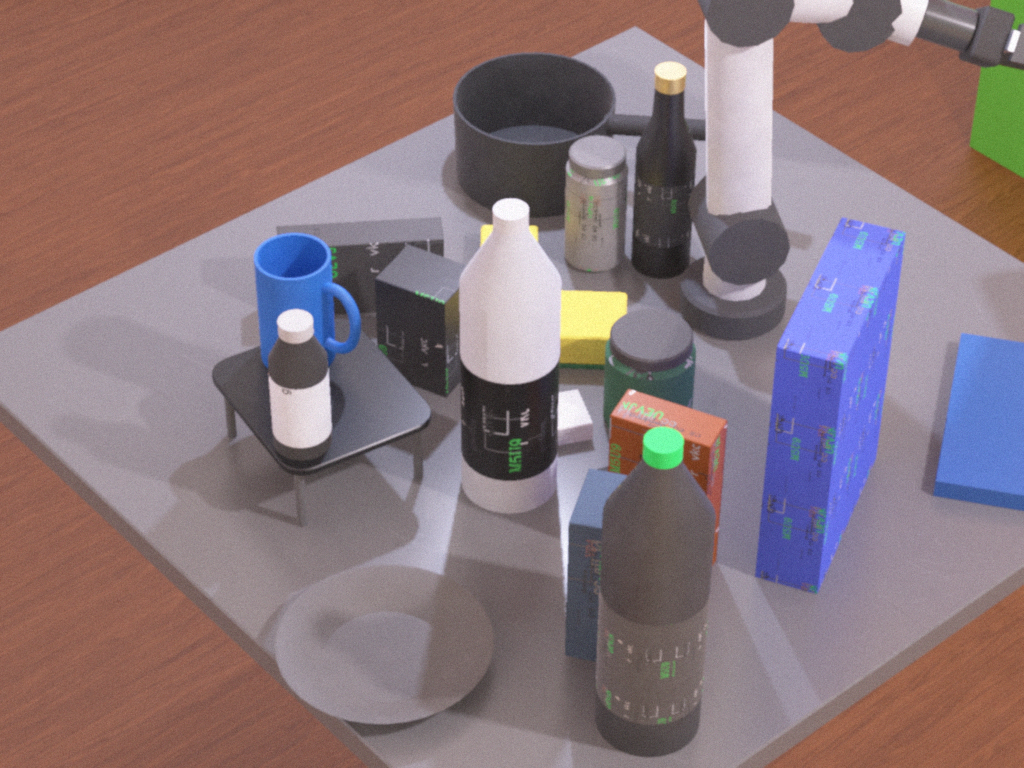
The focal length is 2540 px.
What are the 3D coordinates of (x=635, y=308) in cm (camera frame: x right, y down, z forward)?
(12.3, -7.5, 253.5)

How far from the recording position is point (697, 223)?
8.087 feet

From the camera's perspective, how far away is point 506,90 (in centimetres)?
273.3

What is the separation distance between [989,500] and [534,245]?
497 millimetres

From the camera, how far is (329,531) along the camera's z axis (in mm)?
2291

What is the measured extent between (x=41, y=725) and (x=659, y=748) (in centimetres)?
132.7

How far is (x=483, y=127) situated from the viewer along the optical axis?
274.4 centimetres

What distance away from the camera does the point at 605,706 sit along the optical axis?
207.9cm

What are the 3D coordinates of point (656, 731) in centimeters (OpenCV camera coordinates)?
(11.8, 28.3, 207.0)

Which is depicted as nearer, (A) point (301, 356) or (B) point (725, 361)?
(A) point (301, 356)

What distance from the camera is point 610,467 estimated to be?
2.20 m

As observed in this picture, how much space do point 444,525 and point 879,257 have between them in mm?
461

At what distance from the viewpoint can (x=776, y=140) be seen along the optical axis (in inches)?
108.50

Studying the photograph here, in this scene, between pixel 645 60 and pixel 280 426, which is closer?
pixel 280 426

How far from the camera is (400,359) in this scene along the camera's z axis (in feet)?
7.97

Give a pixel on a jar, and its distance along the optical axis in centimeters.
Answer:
(596, 204), 251.6 centimeters

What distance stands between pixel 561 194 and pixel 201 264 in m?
0.38
